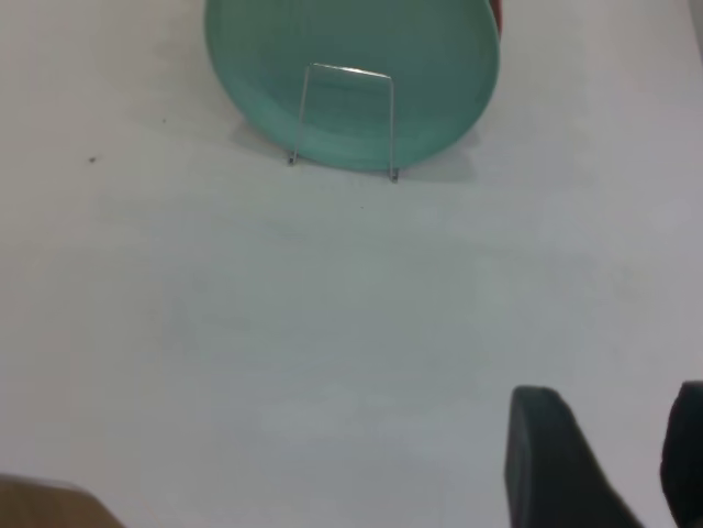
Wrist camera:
the surface at (505, 138) depth from viewpoint: 57.1 cm.
the surface at (521, 356) z-depth: 46.6 cm.
camera depth of the surface at (36, 392): 43.7 cm.
the surface at (79, 270) depth estimate: 48.5 cm.
the surface at (441, 322) depth (from camera): 47.7 cm.
depth reading for the surface at (276, 180): 53.6 cm.
the surface at (494, 212) distance from viewpoint: 52.9 cm.
